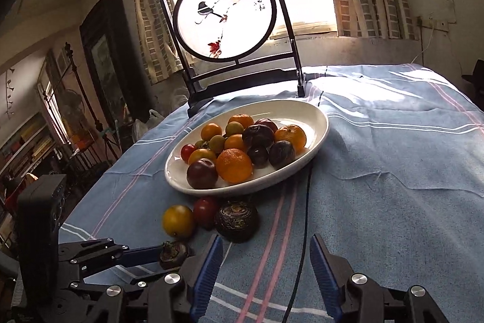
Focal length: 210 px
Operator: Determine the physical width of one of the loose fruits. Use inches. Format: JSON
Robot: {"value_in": 1.7}
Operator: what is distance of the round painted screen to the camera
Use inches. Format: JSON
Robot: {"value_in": 17.0}
